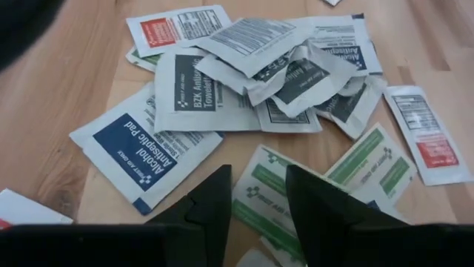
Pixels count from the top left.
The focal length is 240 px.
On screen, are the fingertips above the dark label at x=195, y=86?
No.

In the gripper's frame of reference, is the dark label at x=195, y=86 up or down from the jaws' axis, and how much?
Up: 3.7 cm.

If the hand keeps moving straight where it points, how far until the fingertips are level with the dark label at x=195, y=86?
~2.7 cm.

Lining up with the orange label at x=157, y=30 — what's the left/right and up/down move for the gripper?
Left: 5.8 cm and up: 6.5 cm.

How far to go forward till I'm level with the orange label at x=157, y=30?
~5.7 cm.

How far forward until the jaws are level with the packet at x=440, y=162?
~2.3 cm.

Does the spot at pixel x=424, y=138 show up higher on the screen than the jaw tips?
Yes.

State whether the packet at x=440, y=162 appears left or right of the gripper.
Right.

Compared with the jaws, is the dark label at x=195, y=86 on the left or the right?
Left.

